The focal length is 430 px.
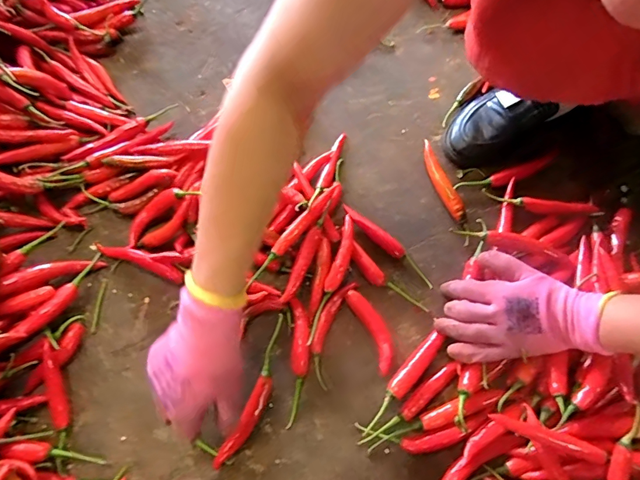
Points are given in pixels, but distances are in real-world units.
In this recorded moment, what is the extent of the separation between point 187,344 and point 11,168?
0.403m

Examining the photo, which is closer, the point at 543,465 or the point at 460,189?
the point at 543,465

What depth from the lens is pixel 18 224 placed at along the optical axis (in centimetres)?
54.6

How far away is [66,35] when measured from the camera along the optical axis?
666 mm

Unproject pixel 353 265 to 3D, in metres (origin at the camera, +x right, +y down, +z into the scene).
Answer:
(0.044, 0.033, 0.566)

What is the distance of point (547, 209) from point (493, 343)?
0.217 metres

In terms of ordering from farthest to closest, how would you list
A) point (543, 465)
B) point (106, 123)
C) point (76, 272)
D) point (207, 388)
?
point (106, 123) > point (76, 272) > point (543, 465) > point (207, 388)

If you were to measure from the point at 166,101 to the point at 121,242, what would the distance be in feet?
0.752

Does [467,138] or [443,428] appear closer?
[443,428]

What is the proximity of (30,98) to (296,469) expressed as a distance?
57.9 centimetres

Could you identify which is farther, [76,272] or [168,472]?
[76,272]

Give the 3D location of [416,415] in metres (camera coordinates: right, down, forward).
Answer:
(0.109, 0.199, 0.490)

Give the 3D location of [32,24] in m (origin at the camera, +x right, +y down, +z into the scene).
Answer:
(-0.432, -0.324, 0.651)

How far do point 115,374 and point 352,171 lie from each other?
0.397m

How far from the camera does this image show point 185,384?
0.375 meters

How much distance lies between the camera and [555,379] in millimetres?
473

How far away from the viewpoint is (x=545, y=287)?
482 millimetres

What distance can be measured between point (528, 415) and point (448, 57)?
52.9 centimetres

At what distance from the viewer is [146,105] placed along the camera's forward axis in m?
0.650

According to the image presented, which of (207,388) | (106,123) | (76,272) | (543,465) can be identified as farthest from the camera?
(106,123)

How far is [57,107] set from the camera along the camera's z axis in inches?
23.59

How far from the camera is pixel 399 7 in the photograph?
11.85 inches

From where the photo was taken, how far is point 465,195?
23.94 inches
